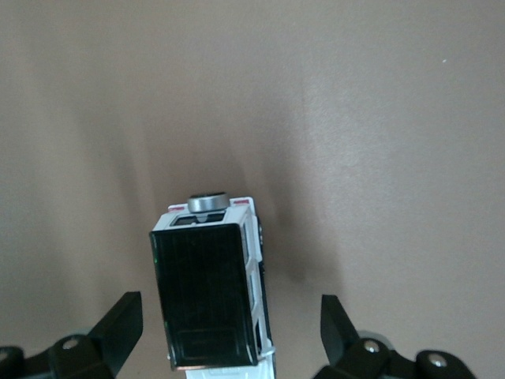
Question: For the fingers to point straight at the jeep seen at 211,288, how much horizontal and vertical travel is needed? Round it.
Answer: Left: 0.01 metres and up: 0.02 metres.

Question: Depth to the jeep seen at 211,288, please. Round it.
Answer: 0.14 metres.

